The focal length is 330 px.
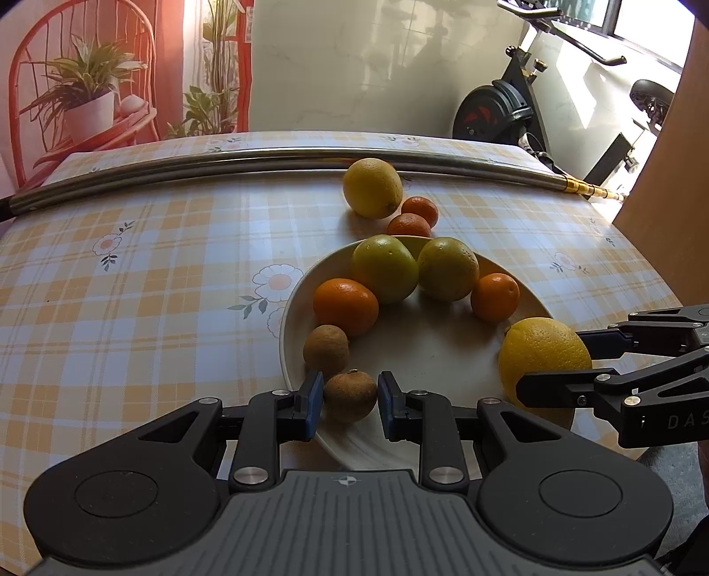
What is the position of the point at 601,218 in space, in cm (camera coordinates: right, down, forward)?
(43.9, -14.2, 43.6)

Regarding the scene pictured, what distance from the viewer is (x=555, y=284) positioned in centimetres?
29.1

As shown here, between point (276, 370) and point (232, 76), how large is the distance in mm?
1105

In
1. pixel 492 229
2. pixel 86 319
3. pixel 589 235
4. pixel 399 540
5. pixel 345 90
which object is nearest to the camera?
pixel 399 540

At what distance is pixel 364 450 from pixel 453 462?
0.106 metres

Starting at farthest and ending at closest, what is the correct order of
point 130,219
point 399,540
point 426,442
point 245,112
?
point 245,112 → point 130,219 → point 426,442 → point 399,540

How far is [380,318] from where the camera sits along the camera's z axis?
0.745 feet

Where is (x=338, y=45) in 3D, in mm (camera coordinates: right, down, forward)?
(-40, -1056, 1076)

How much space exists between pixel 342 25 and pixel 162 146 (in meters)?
1.110

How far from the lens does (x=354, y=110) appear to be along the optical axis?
4.358ft

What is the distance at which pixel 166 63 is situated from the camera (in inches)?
23.15

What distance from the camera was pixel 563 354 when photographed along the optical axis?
0.152 metres

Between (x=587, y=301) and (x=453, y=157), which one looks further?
(x=453, y=157)

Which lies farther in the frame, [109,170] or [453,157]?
[453,157]

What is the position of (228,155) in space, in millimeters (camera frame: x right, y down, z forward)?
(-132, -161, 326)

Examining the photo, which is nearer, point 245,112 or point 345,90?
point 245,112

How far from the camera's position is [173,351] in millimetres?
191

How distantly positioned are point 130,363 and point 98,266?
11.3 centimetres

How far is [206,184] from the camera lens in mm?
326

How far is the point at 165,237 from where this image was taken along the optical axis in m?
0.260

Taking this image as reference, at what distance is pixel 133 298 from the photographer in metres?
0.212

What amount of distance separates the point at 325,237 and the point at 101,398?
0.720 feet

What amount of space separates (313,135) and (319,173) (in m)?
0.142
